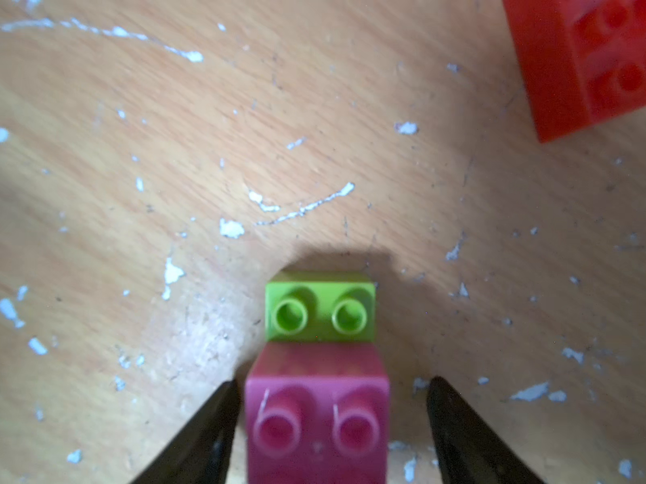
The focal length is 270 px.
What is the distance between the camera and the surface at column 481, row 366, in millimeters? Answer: 99 mm
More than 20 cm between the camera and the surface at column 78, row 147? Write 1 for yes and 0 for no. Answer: 0
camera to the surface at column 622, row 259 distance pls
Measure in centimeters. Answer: 10 cm
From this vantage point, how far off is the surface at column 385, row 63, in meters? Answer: 0.09 m
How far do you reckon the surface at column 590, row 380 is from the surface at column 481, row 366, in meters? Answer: 0.04 m
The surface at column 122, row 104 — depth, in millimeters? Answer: 94 mm
